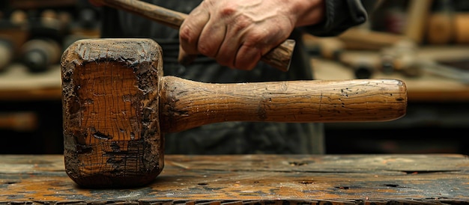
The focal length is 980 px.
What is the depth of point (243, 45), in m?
1.045
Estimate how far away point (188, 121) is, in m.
0.962
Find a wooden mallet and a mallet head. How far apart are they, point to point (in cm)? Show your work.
Wooden mallet: pixel (168, 105), depth ≈ 95.2 cm
Mallet head: pixel (112, 112), depth ≈ 92.7 cm
Gap in the image plane ≈ 5.3 cm
Depth gap = 95.2 - 92.7 = 2.5 cm
Total distance = √(gap in the image plane² + depth gap²) = √(5.3² + 2.5²) = 5.9 cm
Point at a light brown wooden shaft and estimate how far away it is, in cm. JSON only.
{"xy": [279, 101], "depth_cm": 95.1}
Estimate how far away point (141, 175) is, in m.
0.947
